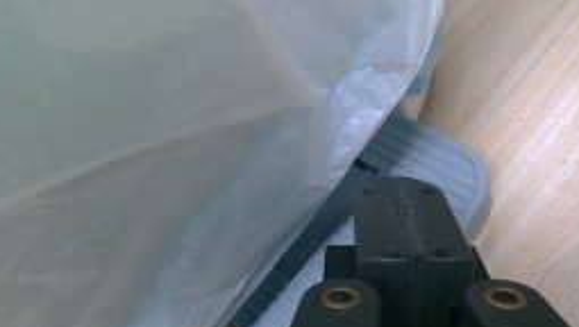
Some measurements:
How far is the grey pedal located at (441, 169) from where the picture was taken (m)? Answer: The grey pedal located at (441, 169) sits about 0.118 m away.
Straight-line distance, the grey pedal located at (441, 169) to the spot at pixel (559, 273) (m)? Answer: About 0.036 m.
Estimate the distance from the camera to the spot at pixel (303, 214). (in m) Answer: It's roughly 0.110 m from the lens.
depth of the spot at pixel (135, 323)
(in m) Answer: Approximately 0.100 m.
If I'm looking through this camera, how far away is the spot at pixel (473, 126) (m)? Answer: Depth: 0.135 m.
